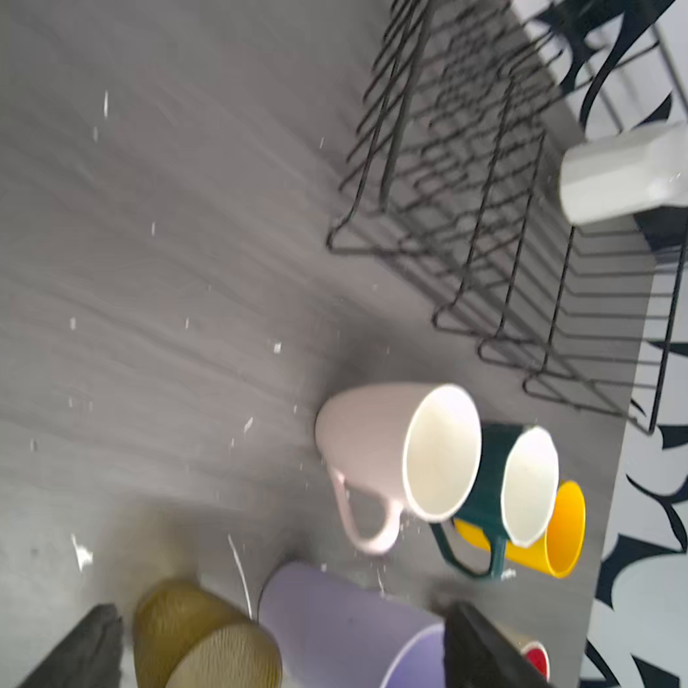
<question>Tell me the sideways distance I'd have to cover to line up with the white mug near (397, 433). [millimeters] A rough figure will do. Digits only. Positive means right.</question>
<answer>76</answer>
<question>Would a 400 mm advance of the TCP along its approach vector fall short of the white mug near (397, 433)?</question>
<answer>no</answer>
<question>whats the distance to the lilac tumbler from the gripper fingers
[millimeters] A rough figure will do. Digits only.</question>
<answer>182</answer>
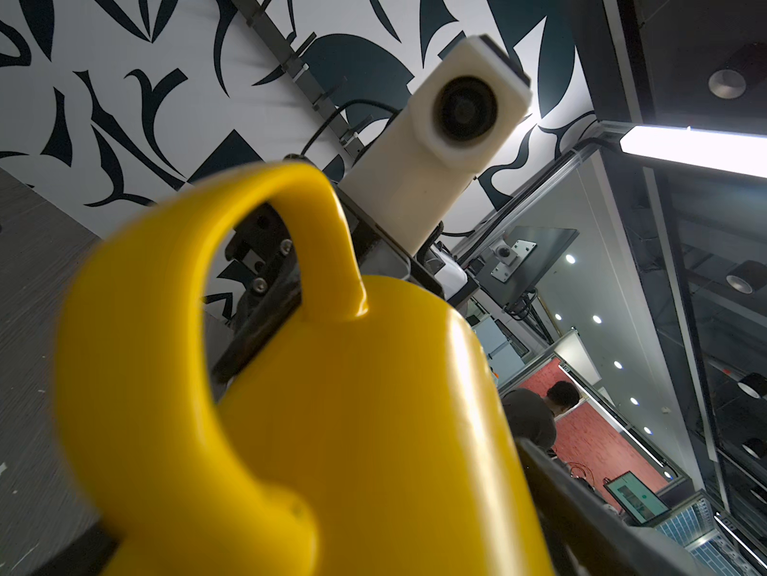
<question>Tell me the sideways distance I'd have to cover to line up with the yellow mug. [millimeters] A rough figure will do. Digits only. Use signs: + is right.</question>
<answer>-15</answer>
